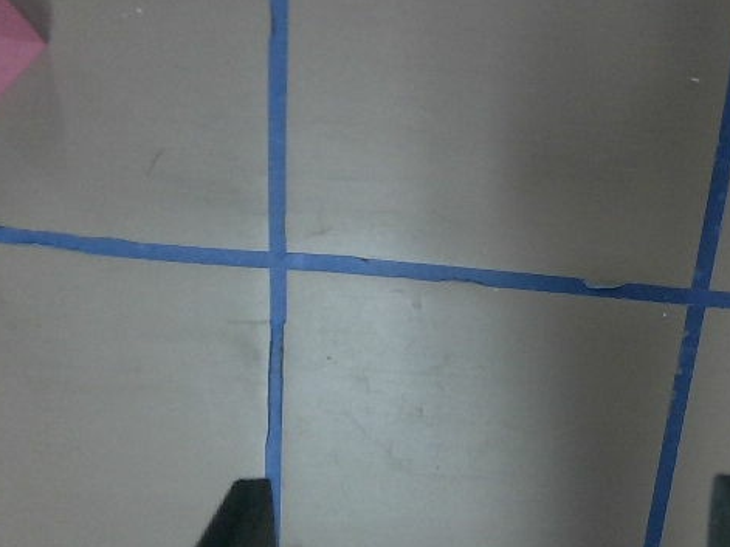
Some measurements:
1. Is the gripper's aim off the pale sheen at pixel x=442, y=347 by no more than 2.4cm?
No
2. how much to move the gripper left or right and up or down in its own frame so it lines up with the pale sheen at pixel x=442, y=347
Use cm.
Move the gripper 1.6cm left and 4.0cm down.
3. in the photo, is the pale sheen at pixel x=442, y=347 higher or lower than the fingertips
In the photo, the pale sheen at pixel x=442, y=347 appears higher than the fingertips.
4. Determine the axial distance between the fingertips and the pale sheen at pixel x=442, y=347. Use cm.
It's 27.8cm.
